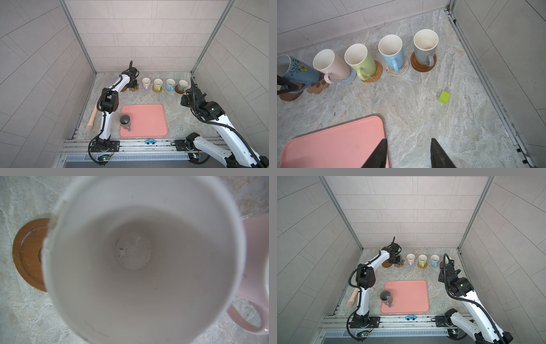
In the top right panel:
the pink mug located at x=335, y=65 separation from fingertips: 14.8 inches.
